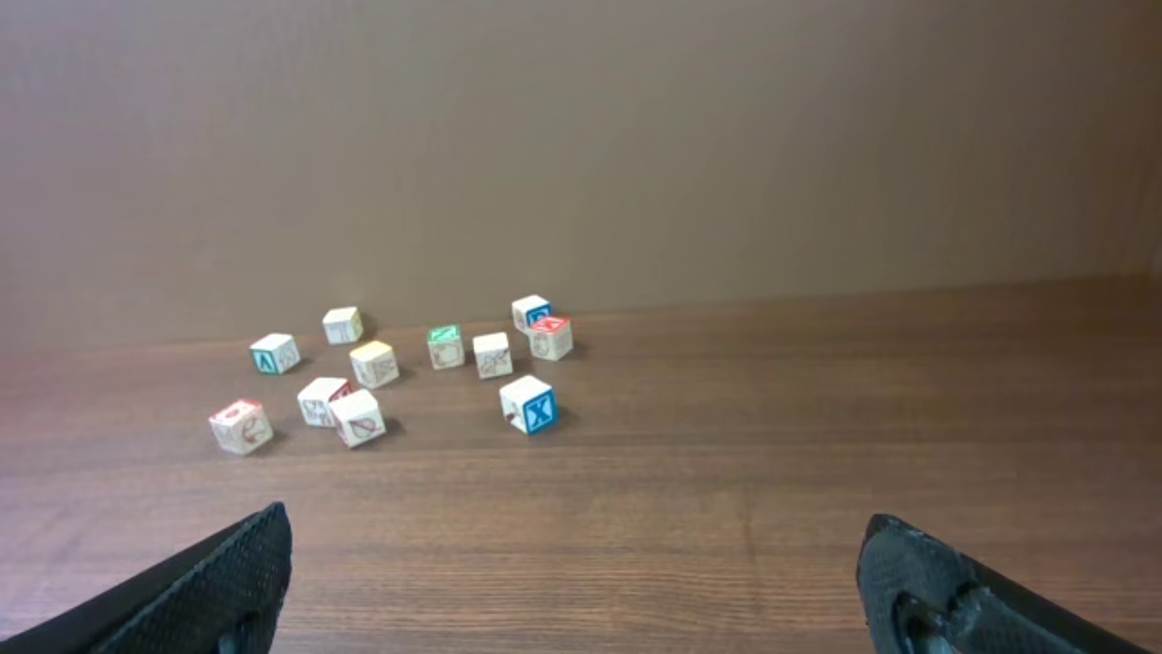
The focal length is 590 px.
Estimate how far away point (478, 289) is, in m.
0.644
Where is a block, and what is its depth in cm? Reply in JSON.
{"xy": [527, 396], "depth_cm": 44.5}
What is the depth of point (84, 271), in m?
0.664
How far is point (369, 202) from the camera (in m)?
0.610
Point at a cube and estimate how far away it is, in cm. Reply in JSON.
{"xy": [273, 351], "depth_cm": 57.6}
